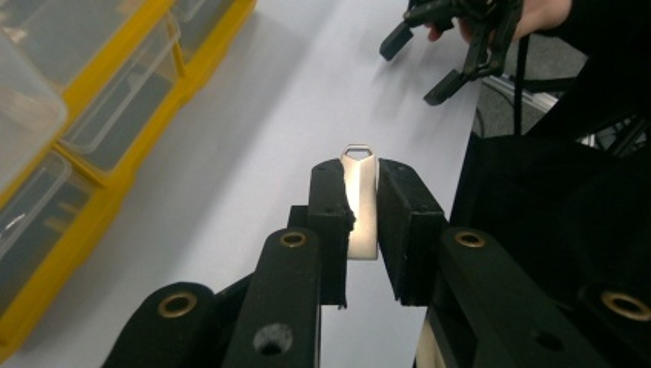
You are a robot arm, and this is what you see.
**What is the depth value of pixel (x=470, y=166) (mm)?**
Around 388 millimeters.

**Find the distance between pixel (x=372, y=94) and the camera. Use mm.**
Around 385 millimeters.

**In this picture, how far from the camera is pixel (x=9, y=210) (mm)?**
Around 179 millimeters.

